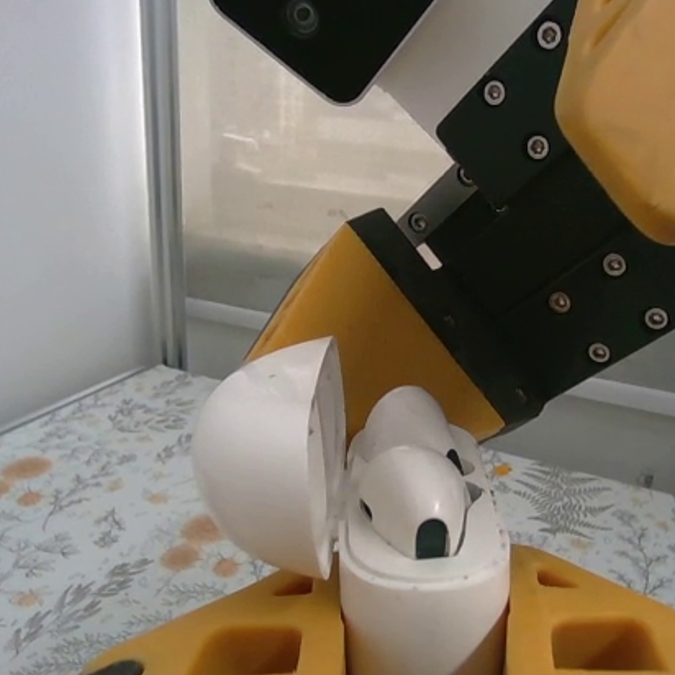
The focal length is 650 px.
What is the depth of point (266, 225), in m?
0.870
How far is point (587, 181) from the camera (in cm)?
13.6
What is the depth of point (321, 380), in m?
0.081
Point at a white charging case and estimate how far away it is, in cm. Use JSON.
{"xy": [421, 618], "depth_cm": 6.7}
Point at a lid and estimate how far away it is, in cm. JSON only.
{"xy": [272, 454], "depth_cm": 7.1}
